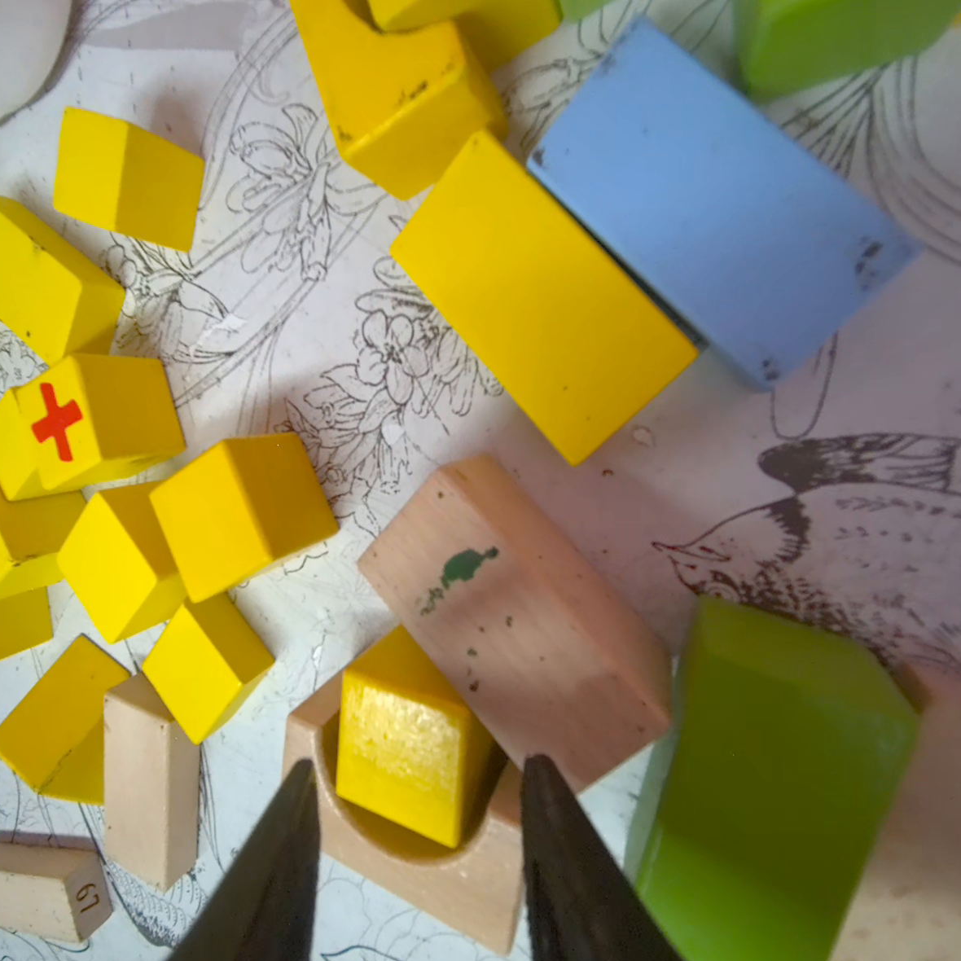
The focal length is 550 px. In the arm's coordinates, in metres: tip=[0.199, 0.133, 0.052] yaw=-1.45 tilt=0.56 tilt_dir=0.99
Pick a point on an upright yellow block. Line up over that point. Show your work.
Upright yellow block: pixel (405, 735)
Going straight down, the gripper lands at: (460, 738)
Offset right in the picture ≈ -0.013 m
Offset up in the picture ≈ -0.004 m
Picture right, in the arm's axes = (cos(yaw), sin(yaw)) = (cos(-1.45), sin(-1.45)) = (0.121, -0.993)
Picture up, in the arm's axes = (-sin(yaw), cos(yaw)) = (0.993, 0.121)
Move = offset right * picture right + offset up * picture up = -0.013 * (0.121, -0.993) + (-0.004) * (0.993, 0.121) = (-0.006, 0.012) m
Target = tip + move = (0.199, 0.133) + (-0.006, 0.012) = (0.193, 0.145) m
Length of the move = sqrt((-0.006)^2 + 0.012^2) = 0.013 m
Lined up to begin with (within 0.02 m)? 0.013 < 0.02, so yes
